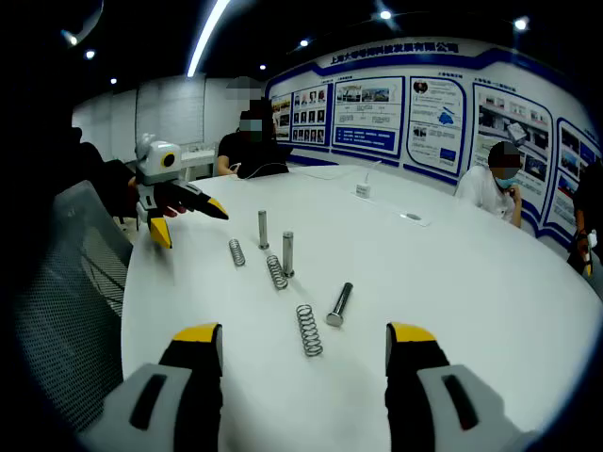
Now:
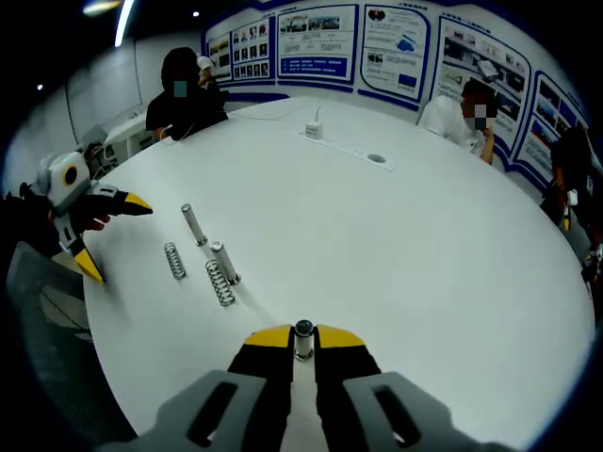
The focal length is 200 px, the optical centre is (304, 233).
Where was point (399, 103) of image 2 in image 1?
[440, 178]
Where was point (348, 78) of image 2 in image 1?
[395, 152]
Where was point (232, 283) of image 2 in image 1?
[286, 276]
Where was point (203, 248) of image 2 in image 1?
[264, 250]
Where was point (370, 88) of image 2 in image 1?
[415, 162]
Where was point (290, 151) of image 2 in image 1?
[342, 203]
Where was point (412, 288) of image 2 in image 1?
[436, 303]
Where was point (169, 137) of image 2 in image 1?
[234, 175]
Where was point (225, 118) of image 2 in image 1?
[286, 171]
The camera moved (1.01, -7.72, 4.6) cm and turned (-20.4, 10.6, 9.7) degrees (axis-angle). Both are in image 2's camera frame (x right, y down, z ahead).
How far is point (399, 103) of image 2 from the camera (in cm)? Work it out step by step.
Match in image 1: (440, 178)
Lens distortion: too large to triangulate
Estimated depth ~ 149.9 cm
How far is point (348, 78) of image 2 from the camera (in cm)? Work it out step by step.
Match in image 1: (395, 152)
Lens distortion: too large to triangulate
Estimated depth ~ 164.4 cm
